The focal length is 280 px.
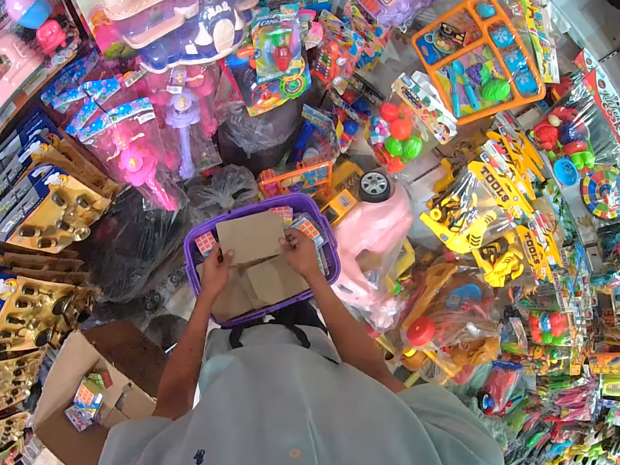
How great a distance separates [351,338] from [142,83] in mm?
669

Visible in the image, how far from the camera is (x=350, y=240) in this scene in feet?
3.69

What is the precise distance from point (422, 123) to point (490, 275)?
1.891 ft

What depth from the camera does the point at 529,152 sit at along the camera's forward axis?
627mm

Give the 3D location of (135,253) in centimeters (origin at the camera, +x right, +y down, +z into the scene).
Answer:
(-68.8, 7.8, 93.2)

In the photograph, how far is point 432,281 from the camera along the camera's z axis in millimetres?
1276

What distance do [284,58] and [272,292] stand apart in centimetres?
57.0

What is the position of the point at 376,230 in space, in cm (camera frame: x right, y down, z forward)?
(27.7, -1.1, 113.7)

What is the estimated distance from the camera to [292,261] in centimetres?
65.5

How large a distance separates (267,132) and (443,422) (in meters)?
0.96

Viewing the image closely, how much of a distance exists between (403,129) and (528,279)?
710 mm

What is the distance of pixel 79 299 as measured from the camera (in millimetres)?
591

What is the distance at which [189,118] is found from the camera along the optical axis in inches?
19.90

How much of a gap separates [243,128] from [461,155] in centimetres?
76.4

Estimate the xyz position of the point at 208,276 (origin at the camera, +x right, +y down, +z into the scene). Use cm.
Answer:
(-23.7, 10.1, 60.7)

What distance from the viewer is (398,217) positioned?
1.14 metres

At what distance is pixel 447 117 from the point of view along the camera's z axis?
588 millimetres

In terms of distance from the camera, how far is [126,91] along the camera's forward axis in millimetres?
408
